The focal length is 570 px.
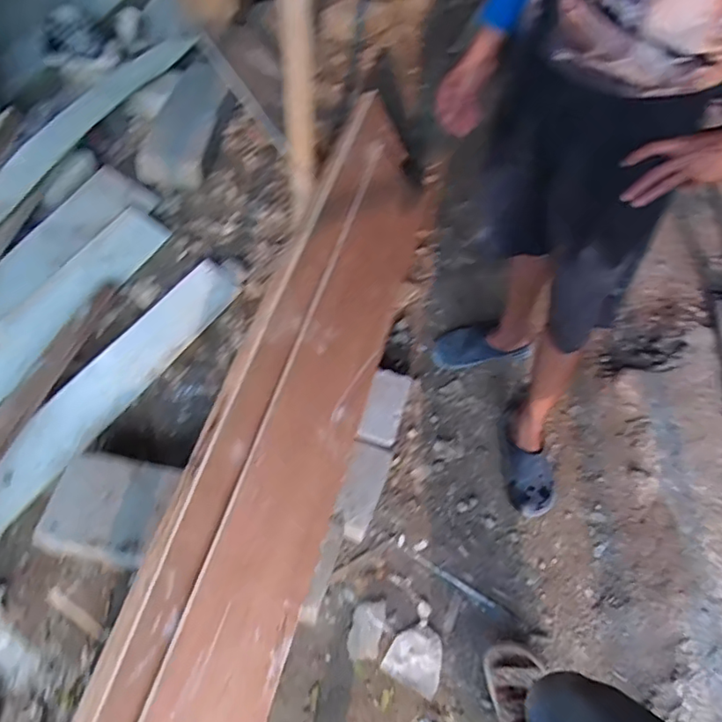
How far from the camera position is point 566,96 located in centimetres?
94.3

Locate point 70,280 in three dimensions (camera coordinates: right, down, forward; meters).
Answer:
(-0.909, -0.252, 1.773)

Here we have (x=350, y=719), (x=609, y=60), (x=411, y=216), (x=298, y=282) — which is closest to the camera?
(x=609, y=60)

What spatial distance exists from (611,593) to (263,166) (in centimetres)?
186.8

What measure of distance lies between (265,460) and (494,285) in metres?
0.878

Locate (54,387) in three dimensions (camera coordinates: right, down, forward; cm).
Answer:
(-80.8, 7.1, 149.1)

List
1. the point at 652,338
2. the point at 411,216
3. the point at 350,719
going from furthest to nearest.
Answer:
the point at 411,216, the point at 652,338, the point at 350,719

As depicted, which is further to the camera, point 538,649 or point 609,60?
point 538,649

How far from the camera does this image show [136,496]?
4.147 ft

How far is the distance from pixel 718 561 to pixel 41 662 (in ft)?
4.908

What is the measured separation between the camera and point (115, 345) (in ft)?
5.203

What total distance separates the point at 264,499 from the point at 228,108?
1830mm

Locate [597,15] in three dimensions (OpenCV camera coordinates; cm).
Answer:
(34.2, -50.0, 81.9)

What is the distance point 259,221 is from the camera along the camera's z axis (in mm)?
1977

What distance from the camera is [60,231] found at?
180.0 centimetres

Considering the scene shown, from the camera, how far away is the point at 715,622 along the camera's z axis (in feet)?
3.978

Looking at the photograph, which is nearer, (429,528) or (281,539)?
(281,539)

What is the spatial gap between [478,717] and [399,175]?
4.955 feet

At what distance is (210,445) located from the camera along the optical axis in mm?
1099

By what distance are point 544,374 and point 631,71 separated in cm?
87.3

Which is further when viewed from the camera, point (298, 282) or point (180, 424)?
point (180, 424)

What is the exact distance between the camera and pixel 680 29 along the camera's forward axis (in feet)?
2.639

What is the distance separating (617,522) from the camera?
1355 millimetres
